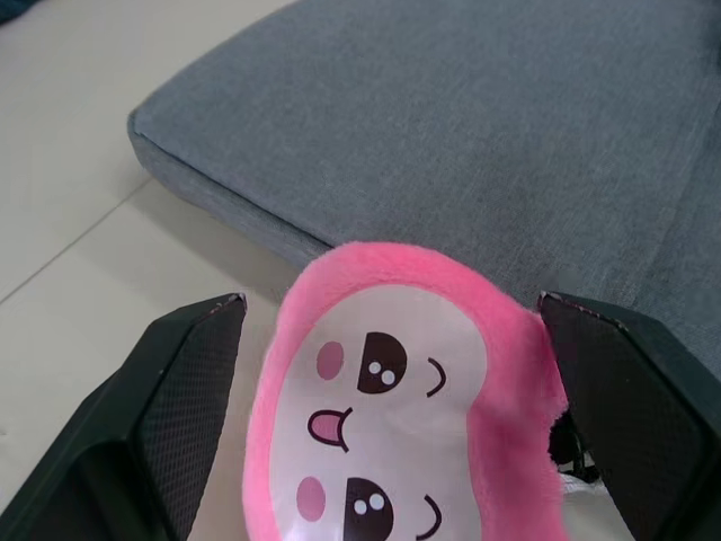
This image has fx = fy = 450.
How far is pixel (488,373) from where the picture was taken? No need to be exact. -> 10cm
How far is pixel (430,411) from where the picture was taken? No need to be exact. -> 10cm
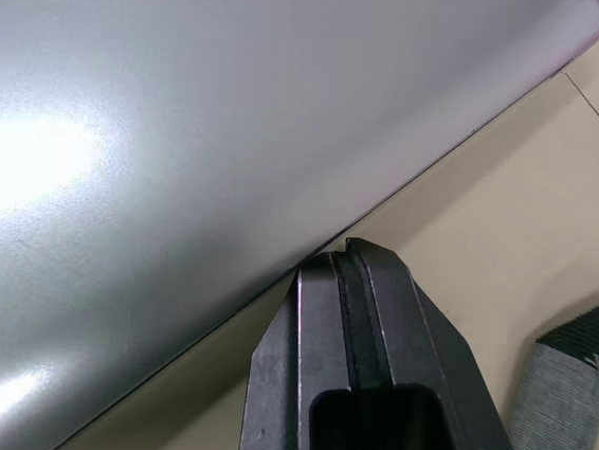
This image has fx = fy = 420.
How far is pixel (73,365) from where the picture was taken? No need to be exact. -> 8cm
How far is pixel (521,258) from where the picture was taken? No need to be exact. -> 12cm
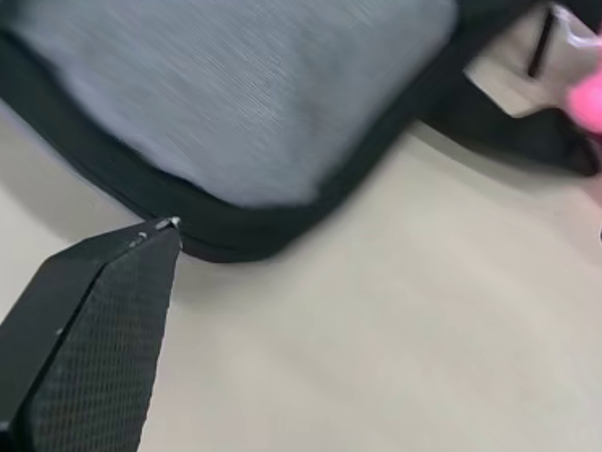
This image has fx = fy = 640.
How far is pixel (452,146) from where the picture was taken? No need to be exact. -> 20cm
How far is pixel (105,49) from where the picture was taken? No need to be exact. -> 15cm
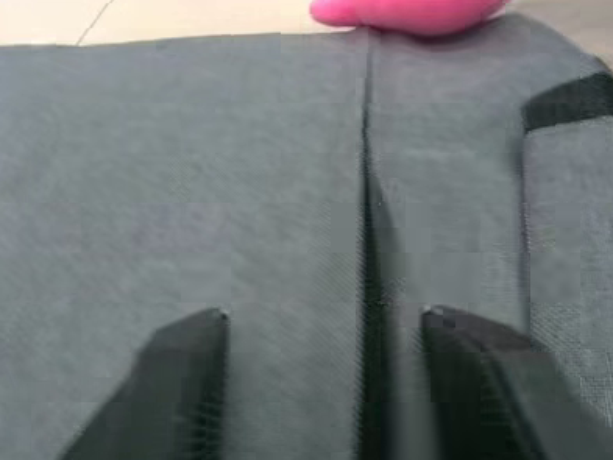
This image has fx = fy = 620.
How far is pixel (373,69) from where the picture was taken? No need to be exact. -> 18cm
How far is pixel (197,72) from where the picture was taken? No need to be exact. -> 19cm
